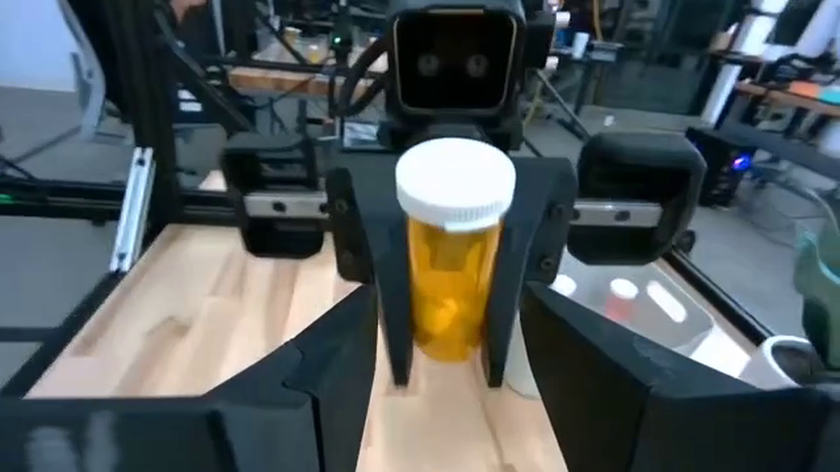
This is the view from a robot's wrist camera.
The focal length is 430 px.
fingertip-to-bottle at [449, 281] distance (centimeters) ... 1.0
